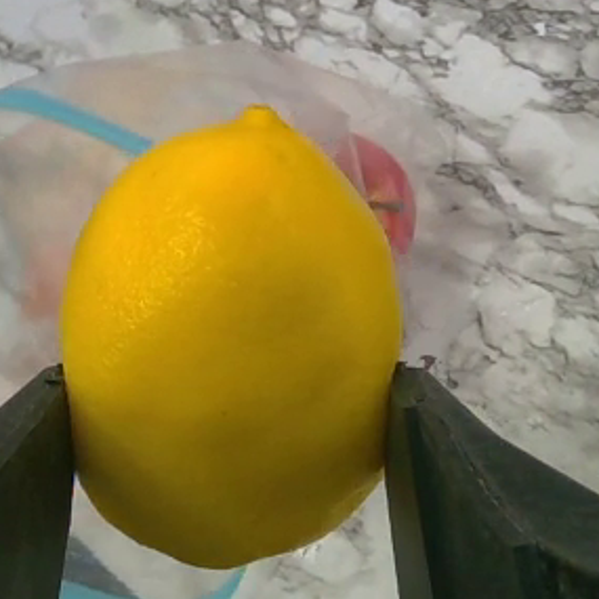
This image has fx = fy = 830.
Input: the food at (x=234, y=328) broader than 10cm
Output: no
